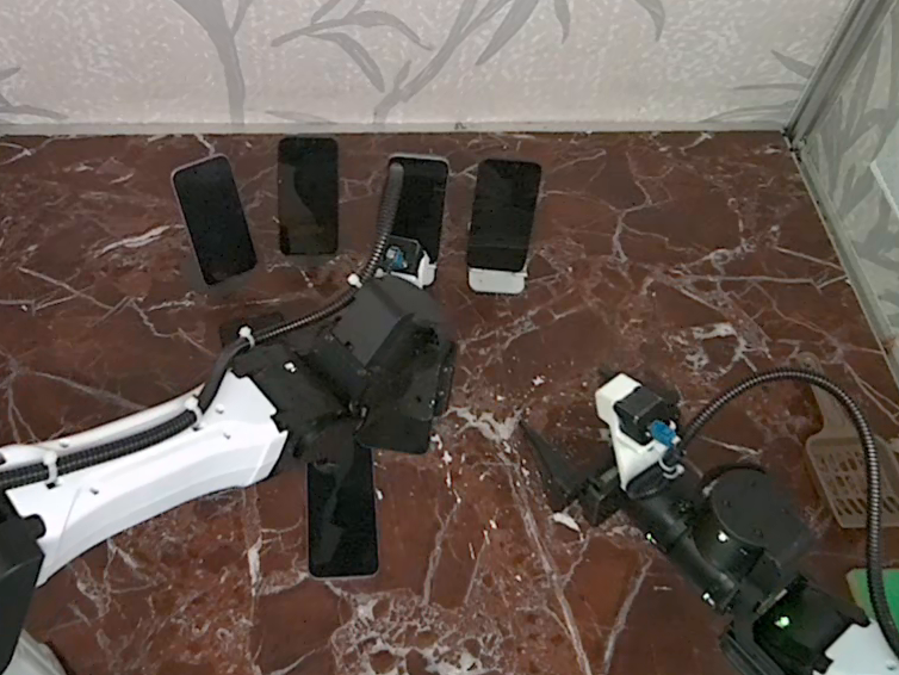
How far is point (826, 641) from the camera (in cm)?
61.3
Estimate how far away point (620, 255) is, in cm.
111.4
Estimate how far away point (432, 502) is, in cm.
90.6
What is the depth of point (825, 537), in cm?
89.2
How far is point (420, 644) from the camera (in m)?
0.819
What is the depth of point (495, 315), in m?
1.058
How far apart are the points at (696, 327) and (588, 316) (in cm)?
12.6
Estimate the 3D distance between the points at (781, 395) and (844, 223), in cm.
34.8
